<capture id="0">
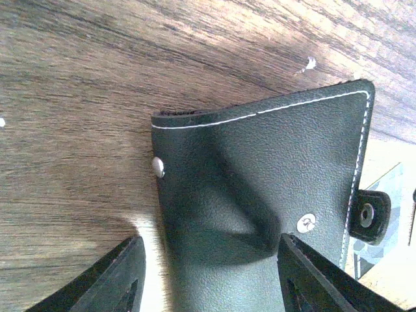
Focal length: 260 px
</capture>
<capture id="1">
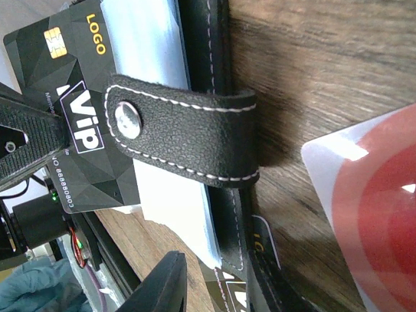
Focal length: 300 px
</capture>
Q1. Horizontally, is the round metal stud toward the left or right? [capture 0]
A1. right

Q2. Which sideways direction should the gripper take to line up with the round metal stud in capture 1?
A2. left

